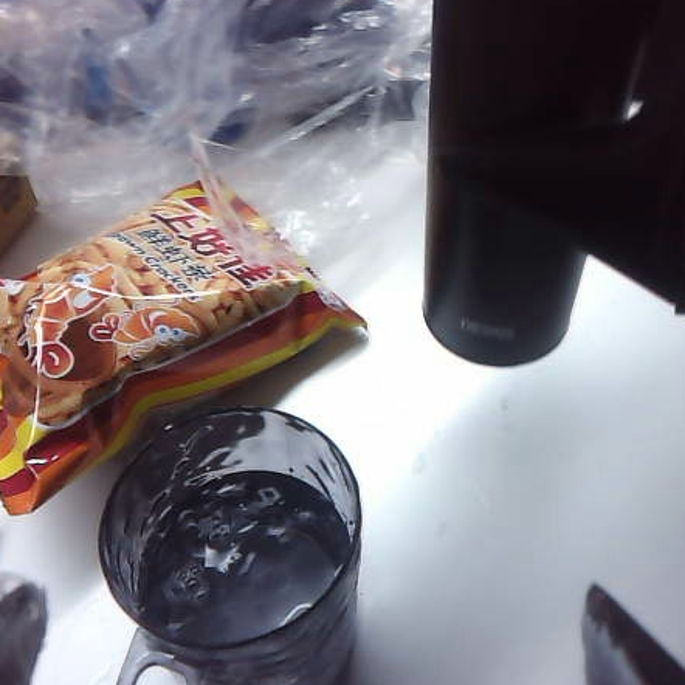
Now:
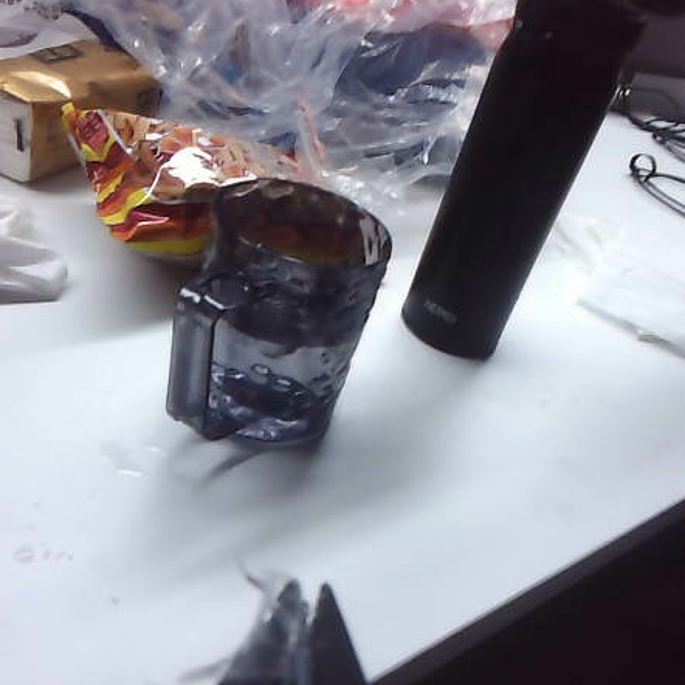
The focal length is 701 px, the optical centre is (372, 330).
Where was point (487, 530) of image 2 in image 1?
out of view
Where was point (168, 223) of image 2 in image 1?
[77, 451]
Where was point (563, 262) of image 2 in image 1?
hidden
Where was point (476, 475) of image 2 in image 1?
[547, 644]
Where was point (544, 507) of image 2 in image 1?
hidden
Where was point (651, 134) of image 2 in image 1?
out of view
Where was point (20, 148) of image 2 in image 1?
out of view
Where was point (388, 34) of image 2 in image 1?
out of view
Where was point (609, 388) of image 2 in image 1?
[677, 398]
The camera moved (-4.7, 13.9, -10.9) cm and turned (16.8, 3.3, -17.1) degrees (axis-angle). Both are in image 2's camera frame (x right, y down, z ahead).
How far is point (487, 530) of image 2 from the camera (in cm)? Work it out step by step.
In image 1: out of view, so can't triangulate
Depth by eye ≈ 31.0 cm
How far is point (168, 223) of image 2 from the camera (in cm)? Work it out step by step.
In image 1: (77, 451)
Lens distortion: small
With the camera's turn undone = (77, 451) rotated by (-16.8, -3.3, 17.1) degrees = (-56, 570)
Disparity in y = 570 − 223 = 347 px
Pixels from centre = 570 − 330 = 240 px
Depth = (focal length × move down − pixels from centre × move ahead) / disparity = (701 × 13.9 − 240 × (-10.9)) / 347 = (9743.9 − (-2616)) / 347 = 12359.9 / 347 = 35.6 cm
